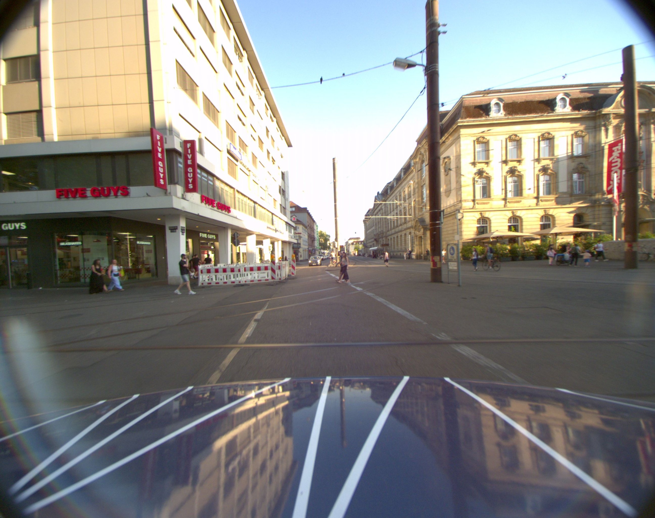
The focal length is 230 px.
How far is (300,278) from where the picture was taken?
1629cm

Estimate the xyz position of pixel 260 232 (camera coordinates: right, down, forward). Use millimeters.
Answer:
(-7236, -3122, 24447)

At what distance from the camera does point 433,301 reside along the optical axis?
24.2ft

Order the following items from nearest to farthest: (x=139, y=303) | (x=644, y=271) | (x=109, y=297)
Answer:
(x=139, y=303) < (x=109, y=297) < (x=644, y=271)

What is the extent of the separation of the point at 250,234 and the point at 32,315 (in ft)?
59.4

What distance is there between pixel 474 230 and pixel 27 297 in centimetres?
3746

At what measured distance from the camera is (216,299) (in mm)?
9188

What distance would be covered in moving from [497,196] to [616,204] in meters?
12.8

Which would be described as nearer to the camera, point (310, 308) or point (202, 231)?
point (310, 308)

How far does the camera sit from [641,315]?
5292 millimetres

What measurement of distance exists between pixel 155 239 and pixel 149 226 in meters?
0.96

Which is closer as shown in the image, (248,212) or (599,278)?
(599,278)

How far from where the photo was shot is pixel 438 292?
908cm

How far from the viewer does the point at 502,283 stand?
10.6 meters

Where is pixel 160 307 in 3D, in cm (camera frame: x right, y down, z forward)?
(-573, 157, 783)

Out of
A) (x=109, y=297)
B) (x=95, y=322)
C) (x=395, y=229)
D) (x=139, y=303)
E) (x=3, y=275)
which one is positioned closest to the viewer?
(x=95, y=322)

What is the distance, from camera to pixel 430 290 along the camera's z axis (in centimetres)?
918

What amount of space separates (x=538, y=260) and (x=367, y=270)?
54.8 ft

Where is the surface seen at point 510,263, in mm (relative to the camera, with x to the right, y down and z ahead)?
(16460, 194, 20832)

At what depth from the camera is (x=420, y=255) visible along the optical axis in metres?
39.6

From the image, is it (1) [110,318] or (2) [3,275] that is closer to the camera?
(1) [110,318]

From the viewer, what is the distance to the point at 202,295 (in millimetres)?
10273

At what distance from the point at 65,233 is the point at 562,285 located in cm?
2493
